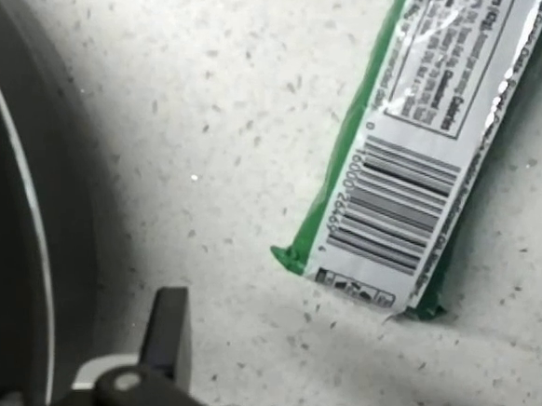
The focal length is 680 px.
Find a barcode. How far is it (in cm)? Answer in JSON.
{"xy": [399, 183], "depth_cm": 17.5}
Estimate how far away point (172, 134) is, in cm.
21.6
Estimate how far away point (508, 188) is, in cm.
19.4
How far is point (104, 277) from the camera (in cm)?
23.5
